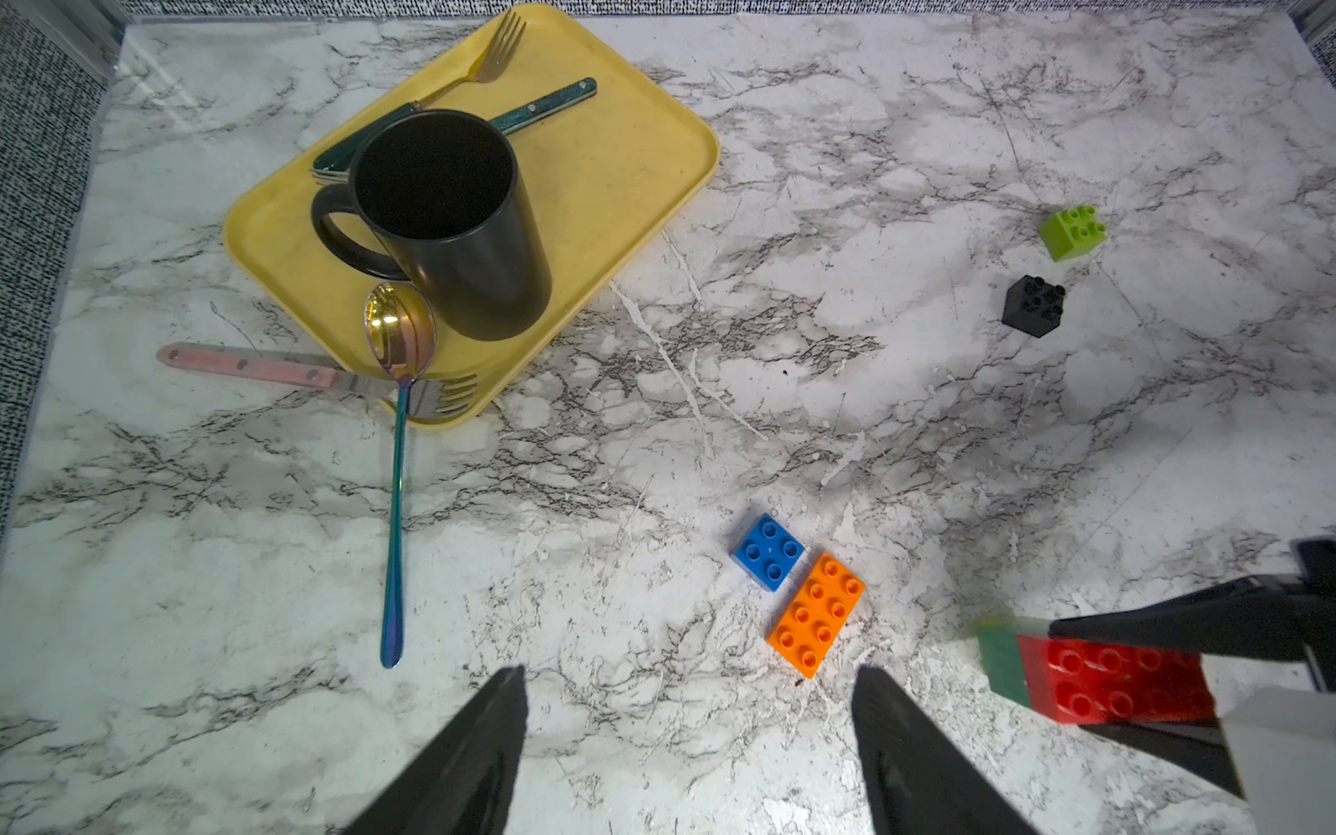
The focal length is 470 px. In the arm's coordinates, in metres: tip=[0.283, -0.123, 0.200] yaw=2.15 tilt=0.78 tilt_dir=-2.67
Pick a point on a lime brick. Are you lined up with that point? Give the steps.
Lime brick: at (1074, 231)
Going straight down, the gripper lands at: (648, 621)
Offset right in the picture: about 0.319 m
Offset up in the picture: about 0.261 m
Picture right, in the arm's axes = (cos(yaw), sin(yaw)) = (cos(2.15), sin(2.15)) = (-0.547, 0.837)
Picture up, in the arm's axes = (-sin(yaw), cos(yaw)) = (-0.837, -0.547)
Move = offset right * picture right + offset up * picture up = 0.319 * (-0.547, 0.837) + 0.261 * (-0.837, -0.547) = (-0.393, 0.124) m
New position = tip + move = (0.283, -0.123) + (-0.393, 0.124) = (-0.110, 0.001) m
Distance to move = sqrt((-0.393)^2 + 0.124^2) = 0.412 m
Lined up (within 0.02 m)? 0.412 >= 0.02, so no
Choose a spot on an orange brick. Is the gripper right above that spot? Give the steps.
Orange brick: at (817, 614)
Going straight down, the gripper lands at: (648, 621)
Offset right in the picture: about 0.099 m
Offset up in the picture: about 0.003 m
Picture right, in the arm's axes = (cos(yaw), sin(yaw)) = (cos(2.15), sin(2.15)) = (-0.547, 0.837)
Picture up, in the arm's axes = (-sin(yaw), cos(yaw)) = (-0.837, -0.547)
Move = offset right * picture right + offset up * picture up = 0.099 * (-0.547, 0.837) + 0.003 * (-0.837, -0.547) = (-0.057, 0.081) m
New position = tip + move = (0.283, -0.123) + (-0.057, 0.081) = (0.226, -0.042) m
Distance to move = sqrt((-0.057)^2 + 0.081^2) = 0.099 m
Lined up (within 0.02 m)? 0.099 >= 0.02, so no
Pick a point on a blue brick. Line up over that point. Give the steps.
Blue brick: at (767, 551)
Going straight down, the gripper lands at: (648, 621)
Offset right in the picture: about 0.068 m
Offset up in the picture: about 0.037 m
Picture right, in the arm's axes = (cos(yaw), sin(yaw)) = (cos(2.15), sin(2.15)) = (-0.547, 0.837)
Picture up, in the arm's axes = (-sin(yaw), cos(yaw)) = (-0.837, -0.547)
Move = offset right * picture right + offset up * picture up = 0.068 * (-0.547, 0.837) + 0.037 * (-0.837, -0.547) = (-0.068, 0.037) m
New position = tip + move = (0.283, -0.123) + (-0.068, 0.037) = (0.215, -0.086) m
Distance to move = sqrt((-0.068)^2 + 0.037^2) = 0.077 m
Lined up already (within 0.02 m)? 0.077 >= 0.02, so no
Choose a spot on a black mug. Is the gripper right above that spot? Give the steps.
Black mug: at (447, 217)
Going straight down, the gripper lands at: (648, 621)
Offset right in the picture: about -0.132 m
Offset up in the picture: about 0.224 m
Picture right, in the arm's axes = (cos(yaw), sin(yaw)) = (cos(2.15), sin(2.15)) = (-0.547, 0.837)
Picture up, in the arm's axes = (-sin(yaw), cos(yaw)) = (-0.837, -0.547)
Move = offset right * picture right + offset up * picture up = -0.132 * (-0.547, 0.837) + 0.224 * (-0.837, -0.547) = (-0.115, -0.233) m
New position = tip + move = (0.283, -0.123) + (-0.115, -0.233) = (0.168, -0.356) m
Distance to move = sqrt((-0.115)^2 + (-0.233)^2) = 0.260 m
Lined up (within 0.02 m)? 0.260 >= 0.02, so no
